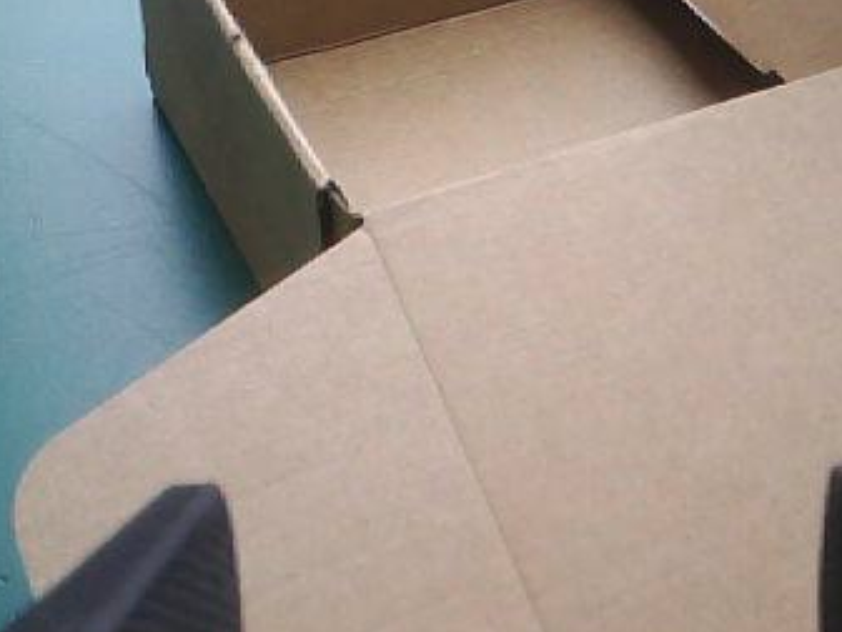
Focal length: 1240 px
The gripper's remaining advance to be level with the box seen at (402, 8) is 42.7cm.
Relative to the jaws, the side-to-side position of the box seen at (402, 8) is 4.6cm left.
